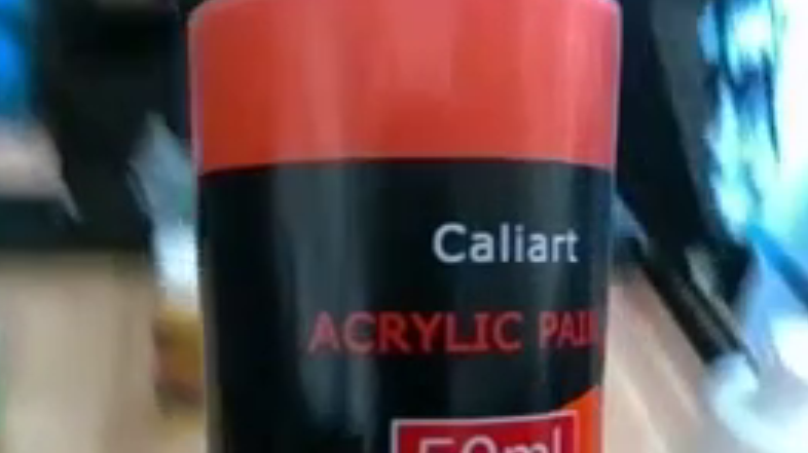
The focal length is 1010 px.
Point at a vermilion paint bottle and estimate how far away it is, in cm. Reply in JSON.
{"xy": [408, 44], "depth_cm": 6.8}
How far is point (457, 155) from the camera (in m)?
0.069
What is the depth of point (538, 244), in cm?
7.2
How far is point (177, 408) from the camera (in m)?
0.521
